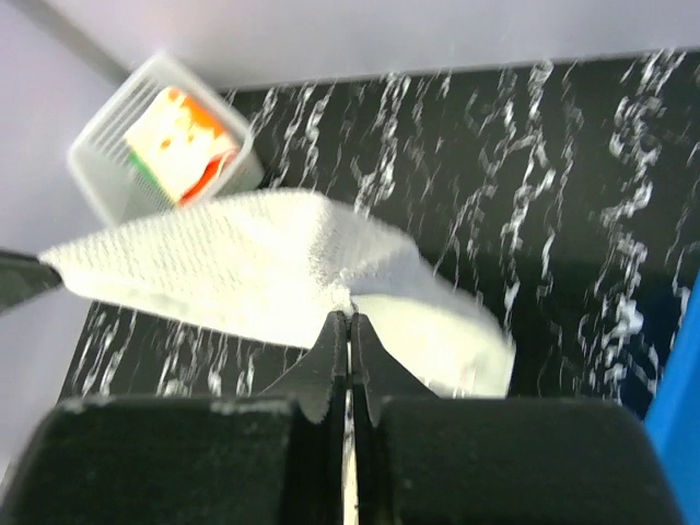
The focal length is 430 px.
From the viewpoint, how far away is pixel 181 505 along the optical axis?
29 mm

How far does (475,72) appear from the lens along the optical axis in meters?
0.64

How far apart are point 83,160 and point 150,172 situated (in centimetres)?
14.9

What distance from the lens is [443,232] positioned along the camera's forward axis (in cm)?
57.8

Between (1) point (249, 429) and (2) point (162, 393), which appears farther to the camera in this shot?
(2) point (162, 393)

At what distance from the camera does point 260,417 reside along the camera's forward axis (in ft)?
0.11

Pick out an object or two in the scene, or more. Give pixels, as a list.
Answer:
- white mesh basket (103,181)

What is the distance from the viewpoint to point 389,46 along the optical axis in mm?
641

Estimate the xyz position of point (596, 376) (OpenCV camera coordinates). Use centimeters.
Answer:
(26.5, 12.0, 46.5)

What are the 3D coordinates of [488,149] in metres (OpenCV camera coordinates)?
(0.185, -0.163, 0.591)

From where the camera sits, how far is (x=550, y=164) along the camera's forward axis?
1.815 ft

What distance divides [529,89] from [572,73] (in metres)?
0.06

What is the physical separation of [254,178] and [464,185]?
33.1 cm

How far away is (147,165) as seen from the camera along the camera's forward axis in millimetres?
724

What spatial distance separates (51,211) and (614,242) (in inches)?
34.61

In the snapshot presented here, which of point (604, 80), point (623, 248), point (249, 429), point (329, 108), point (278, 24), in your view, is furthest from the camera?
point (329, 108)

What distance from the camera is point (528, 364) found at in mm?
493

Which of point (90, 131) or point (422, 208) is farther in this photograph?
point (90, 131)
